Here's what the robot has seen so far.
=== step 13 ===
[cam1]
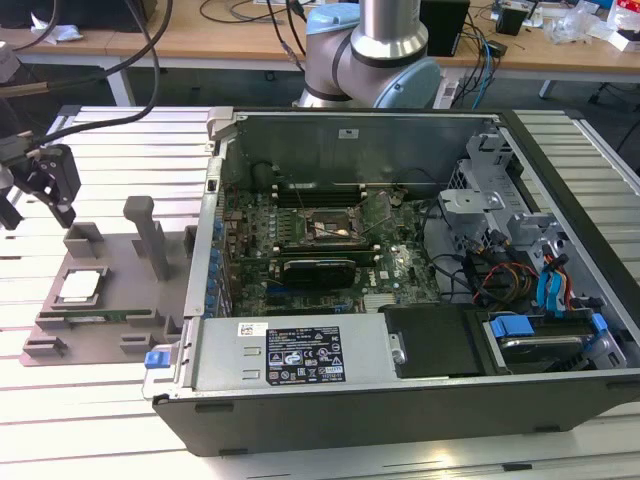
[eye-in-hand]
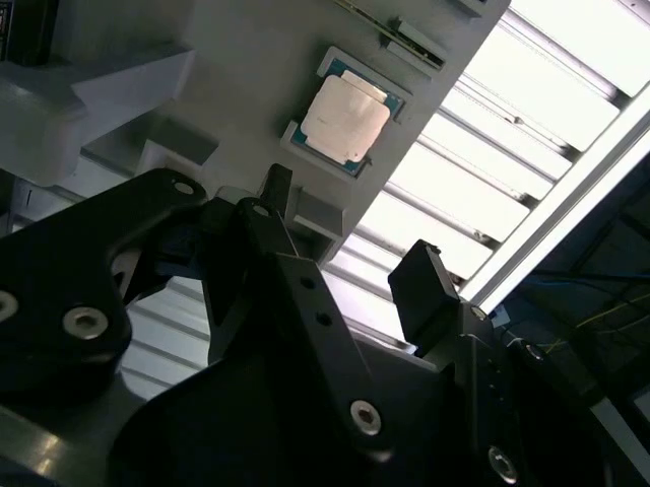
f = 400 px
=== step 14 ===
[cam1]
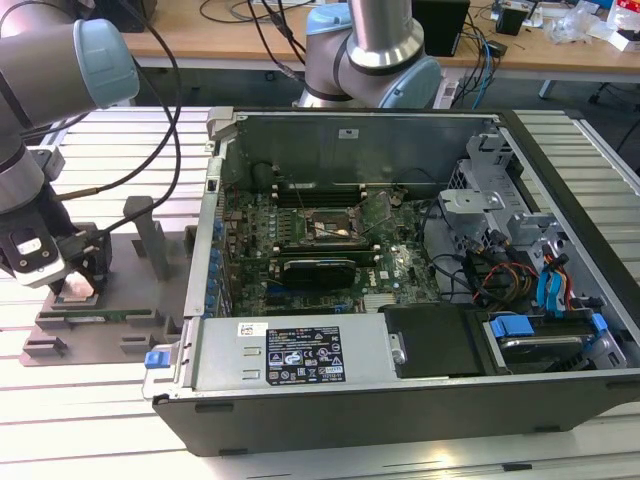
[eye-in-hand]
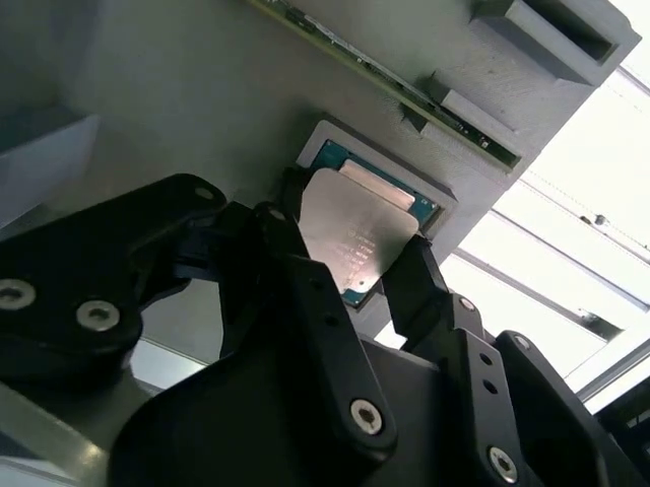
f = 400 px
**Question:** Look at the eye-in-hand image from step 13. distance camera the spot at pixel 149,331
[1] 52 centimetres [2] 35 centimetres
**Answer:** [2]

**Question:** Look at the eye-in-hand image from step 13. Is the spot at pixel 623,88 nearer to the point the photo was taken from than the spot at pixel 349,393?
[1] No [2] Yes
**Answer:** [1]

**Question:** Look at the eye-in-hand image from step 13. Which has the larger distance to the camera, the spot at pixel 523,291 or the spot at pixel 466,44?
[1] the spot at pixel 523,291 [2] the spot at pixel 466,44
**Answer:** [1]

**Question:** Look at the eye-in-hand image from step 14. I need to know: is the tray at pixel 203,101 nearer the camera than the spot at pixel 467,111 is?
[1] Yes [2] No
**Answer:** [2]

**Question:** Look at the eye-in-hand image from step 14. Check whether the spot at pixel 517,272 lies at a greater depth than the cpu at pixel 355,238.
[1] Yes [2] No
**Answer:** [1]

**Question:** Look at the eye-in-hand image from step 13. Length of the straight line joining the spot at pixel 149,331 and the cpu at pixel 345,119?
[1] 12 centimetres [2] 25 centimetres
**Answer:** [2]

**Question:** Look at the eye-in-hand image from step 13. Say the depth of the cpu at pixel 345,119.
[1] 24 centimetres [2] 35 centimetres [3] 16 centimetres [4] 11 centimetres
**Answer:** [1]

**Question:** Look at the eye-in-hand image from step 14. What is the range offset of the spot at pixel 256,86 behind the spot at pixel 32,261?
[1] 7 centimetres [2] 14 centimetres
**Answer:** [1]

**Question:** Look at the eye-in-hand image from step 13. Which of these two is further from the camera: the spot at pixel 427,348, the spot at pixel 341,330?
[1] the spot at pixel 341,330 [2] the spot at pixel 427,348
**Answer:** [2]

